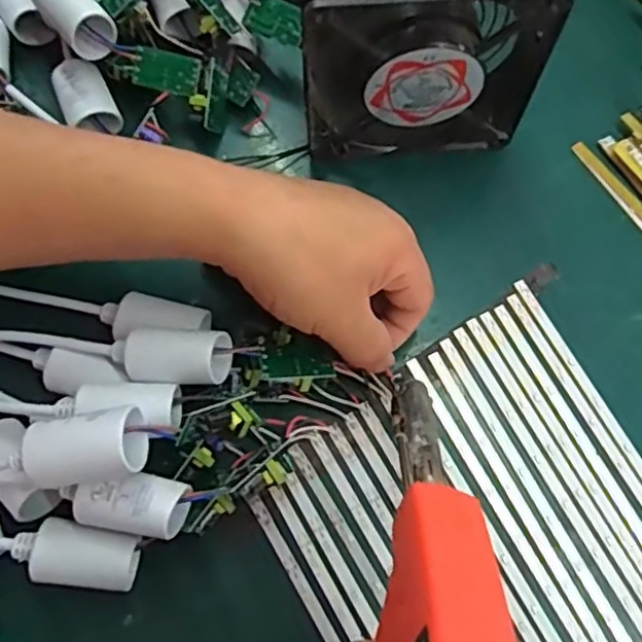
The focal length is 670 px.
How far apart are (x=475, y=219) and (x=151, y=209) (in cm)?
19.5

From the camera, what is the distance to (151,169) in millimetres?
265

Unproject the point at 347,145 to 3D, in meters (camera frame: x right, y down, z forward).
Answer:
(0.015, -0.101, 0.383)

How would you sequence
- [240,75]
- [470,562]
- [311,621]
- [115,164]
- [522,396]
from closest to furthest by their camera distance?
[470,562] < [115,164] < [311,621] < [522,396] < [240,75]

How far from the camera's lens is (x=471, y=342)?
1.162ft

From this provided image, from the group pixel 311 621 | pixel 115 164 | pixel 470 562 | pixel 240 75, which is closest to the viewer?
pixel 470 562

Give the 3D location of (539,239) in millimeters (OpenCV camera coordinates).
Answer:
(125, -47, 379)

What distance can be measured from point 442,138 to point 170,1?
173 millimetres

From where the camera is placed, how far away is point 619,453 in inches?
13.22

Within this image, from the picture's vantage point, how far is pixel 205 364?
30.7 centimetres

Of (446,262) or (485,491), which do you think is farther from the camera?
(446,262)

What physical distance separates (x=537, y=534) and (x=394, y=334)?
11.9 cm

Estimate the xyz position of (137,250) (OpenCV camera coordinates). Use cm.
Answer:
(-8.0, -3.1, 29.4)

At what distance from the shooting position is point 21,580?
0.320 m

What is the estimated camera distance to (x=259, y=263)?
273 millimetres

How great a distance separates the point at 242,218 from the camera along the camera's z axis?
0.860 feet

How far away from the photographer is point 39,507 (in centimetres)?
32.2

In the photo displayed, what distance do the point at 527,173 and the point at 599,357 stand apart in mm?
118

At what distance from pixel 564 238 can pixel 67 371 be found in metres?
0.278

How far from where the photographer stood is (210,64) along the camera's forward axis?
1.230ft

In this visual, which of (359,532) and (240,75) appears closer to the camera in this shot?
(359,532)

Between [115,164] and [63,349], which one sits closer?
[115,164]

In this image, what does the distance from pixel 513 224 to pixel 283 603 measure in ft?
0.777
